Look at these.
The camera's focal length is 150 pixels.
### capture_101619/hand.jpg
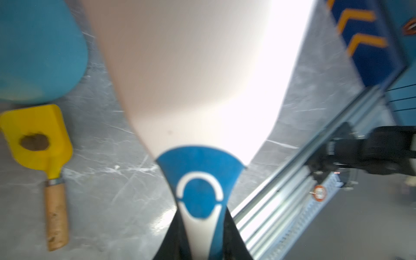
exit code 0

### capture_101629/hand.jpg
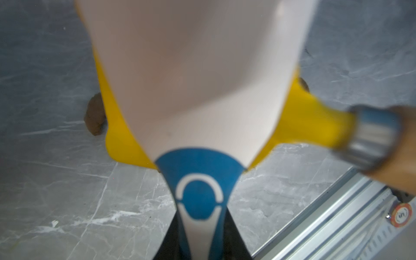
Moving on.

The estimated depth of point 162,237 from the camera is 7 in.
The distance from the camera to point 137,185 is 6 in.
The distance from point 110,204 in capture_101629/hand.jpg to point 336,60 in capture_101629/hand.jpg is 12 in.
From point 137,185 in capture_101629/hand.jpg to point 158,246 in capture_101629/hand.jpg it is 3 in.
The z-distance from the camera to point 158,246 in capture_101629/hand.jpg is 7 in.
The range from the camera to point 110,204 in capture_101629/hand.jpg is 6 in.
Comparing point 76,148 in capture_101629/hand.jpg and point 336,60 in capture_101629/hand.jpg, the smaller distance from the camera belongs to point 76,148 in capture_101629/hand.jpg.
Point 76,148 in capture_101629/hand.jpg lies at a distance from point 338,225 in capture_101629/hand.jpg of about 14 in.
